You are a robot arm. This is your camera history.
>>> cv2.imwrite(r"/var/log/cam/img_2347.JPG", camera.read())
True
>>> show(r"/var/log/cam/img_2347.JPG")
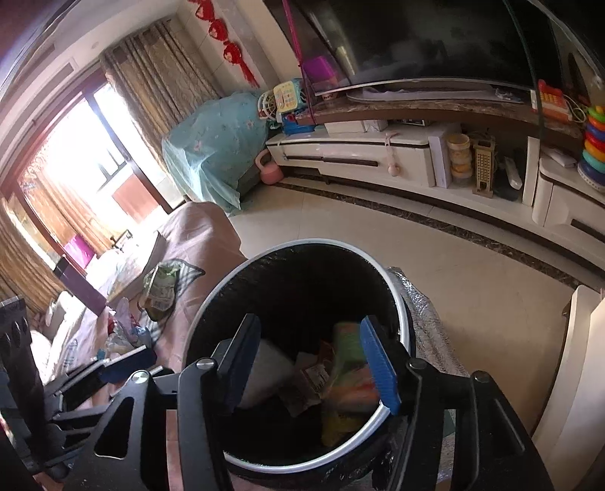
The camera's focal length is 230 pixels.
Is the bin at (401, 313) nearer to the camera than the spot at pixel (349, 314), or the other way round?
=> the bin at (401, 313)
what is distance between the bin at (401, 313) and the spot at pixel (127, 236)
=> 156.7 inches
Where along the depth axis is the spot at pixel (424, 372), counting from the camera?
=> 2.7 inches
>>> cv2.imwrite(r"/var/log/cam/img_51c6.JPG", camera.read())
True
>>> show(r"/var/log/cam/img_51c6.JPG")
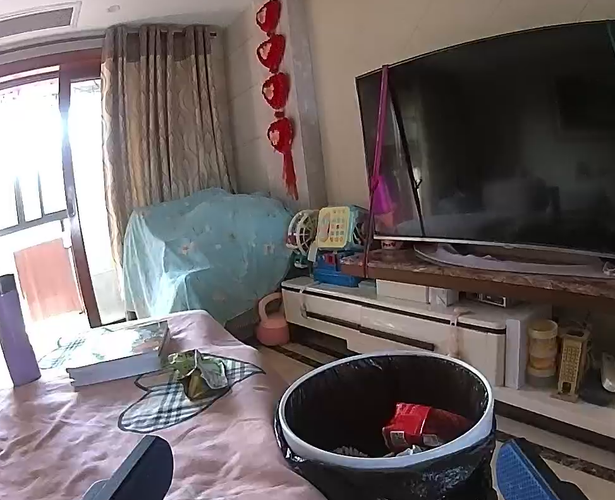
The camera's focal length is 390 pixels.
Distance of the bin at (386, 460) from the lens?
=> 9.4 inches
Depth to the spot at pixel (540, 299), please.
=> 35.2 inches
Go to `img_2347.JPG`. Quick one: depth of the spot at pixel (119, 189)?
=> 102.0 inches
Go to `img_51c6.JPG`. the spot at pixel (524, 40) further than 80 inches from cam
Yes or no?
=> no
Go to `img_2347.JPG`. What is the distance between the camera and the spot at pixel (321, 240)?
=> 8.4 inches
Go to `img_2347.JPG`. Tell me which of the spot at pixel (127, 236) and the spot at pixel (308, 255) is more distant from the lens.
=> the spot at pixel (127, 236)
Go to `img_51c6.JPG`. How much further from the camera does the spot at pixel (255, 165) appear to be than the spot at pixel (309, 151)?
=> 23.1 inches
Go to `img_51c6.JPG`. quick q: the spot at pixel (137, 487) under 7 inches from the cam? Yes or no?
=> yes
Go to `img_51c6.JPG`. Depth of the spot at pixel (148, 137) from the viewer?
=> 97.7 inches
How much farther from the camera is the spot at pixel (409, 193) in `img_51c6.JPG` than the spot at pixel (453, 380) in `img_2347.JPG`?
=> 55.4 inches
